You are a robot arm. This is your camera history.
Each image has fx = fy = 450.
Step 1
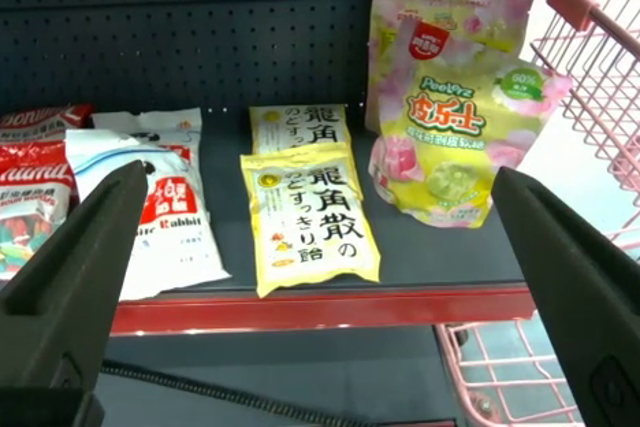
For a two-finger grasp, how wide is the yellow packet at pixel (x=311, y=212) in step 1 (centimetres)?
11.4
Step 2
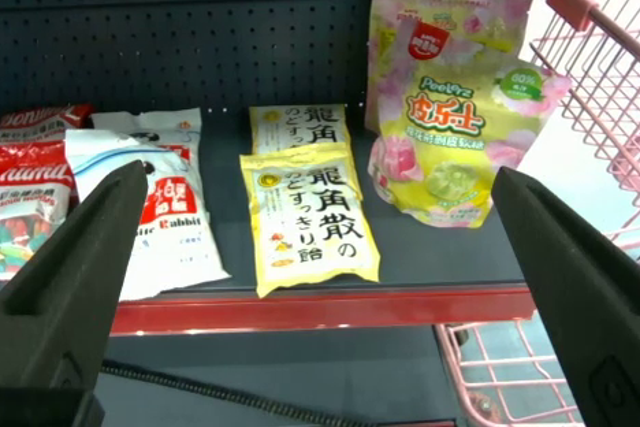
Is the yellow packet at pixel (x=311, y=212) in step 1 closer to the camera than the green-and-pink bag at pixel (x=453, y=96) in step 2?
No.
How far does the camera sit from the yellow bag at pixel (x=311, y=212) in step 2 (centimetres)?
46.7
